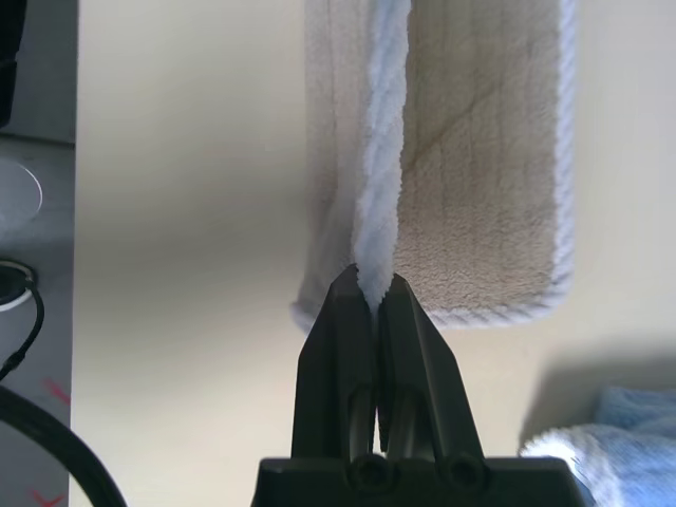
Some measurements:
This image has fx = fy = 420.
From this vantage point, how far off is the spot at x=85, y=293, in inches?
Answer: 7.9 in.
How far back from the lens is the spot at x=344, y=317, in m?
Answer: 0.097 m.
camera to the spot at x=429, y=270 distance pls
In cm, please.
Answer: 19.2 cm.
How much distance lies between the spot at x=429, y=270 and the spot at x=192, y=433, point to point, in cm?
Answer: 14.1 cm.
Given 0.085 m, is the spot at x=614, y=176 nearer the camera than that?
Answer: No.
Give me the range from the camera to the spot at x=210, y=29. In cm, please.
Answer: 18.9 cm.
